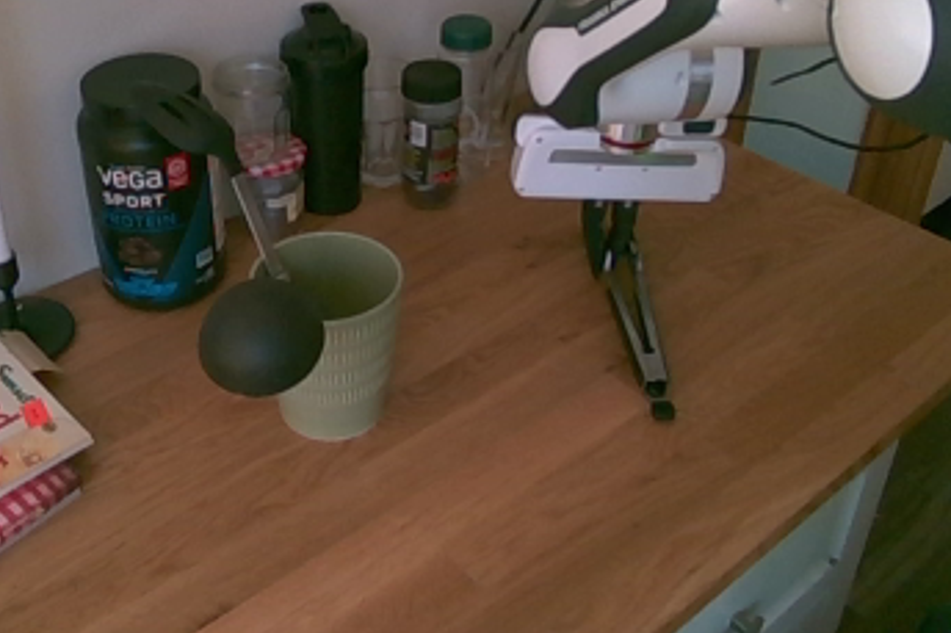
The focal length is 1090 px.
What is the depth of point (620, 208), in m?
1.059
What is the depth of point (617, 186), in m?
1.038
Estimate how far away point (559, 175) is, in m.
1.034
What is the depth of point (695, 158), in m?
1.026
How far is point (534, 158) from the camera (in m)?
1.025
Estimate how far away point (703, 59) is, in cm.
85.3
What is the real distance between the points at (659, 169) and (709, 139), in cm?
5.4
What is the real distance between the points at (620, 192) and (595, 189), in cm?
2.4
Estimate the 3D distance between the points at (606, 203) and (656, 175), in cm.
5.5
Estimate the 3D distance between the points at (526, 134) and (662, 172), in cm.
13.4
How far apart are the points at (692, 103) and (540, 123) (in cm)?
18.2
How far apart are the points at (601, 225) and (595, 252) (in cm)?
3.3
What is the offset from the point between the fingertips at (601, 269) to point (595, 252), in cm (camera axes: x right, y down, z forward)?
-1.1, -1.9, -2.3
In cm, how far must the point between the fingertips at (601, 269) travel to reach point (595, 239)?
4.7
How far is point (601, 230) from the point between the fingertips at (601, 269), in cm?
5.6
